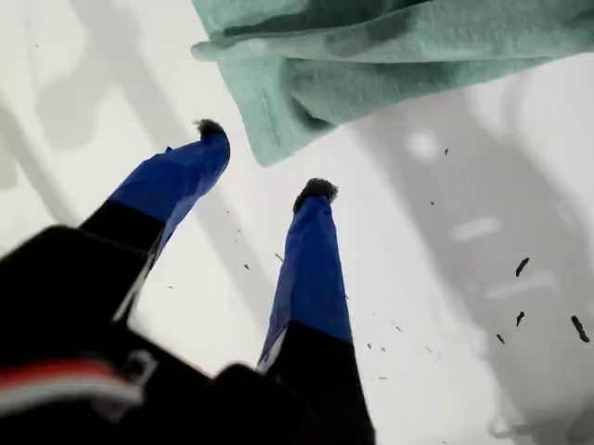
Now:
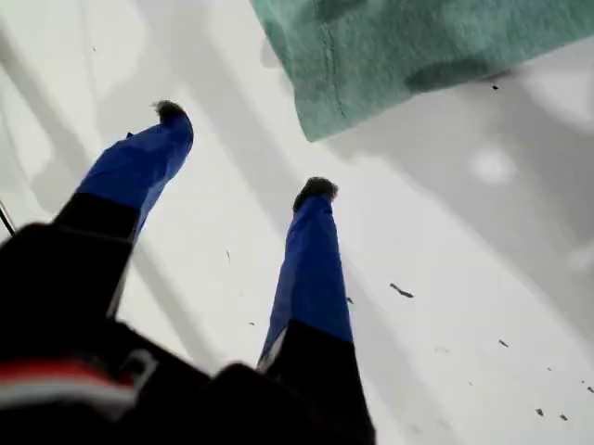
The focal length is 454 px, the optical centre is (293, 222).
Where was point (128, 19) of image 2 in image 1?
[68, 19]
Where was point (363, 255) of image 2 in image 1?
[259, 223]
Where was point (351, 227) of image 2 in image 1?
[250, 201]
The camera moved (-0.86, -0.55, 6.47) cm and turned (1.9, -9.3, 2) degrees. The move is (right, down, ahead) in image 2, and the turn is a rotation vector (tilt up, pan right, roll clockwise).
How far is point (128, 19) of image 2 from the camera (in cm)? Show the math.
In image 1: (68, 19)
Lens distortion: small
With the camera's turn undone = (68, 19) rotated by (-1.9, 9.3, -2) degrees = (150, 55)
Disparity in y = 55 - 19 = 36 px
Pixels from centre = 55 - 222 = -167 px
Depth = (focal length * move down - pixels from centre * move ahead) / disparity = (454 * (-0.55) - (-167) * 6.47) / 36 = (-249.7 - (-1080.49)) / 36 = 830.79 / 36 = 23.1 cm
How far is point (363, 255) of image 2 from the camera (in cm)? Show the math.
In image 1: (259, 223)
Lens distortion: small
With the camera's turn undone = (259, 223) rotated by (-1.9, 9.3, -2) degrees = (333, 238)
Disparity in x = 333 - 363 = -30 px
Pixels from centre = 333 - 293 = 40 px
Depth = (focal length * move right - pixels from centre * move ahead) / disparity = (454 * (-0.86) - 40 * 6.47) / (-30) = (-390.44 - 258.8) / (-30) = -649.24 / (-30) = 21.6 cm
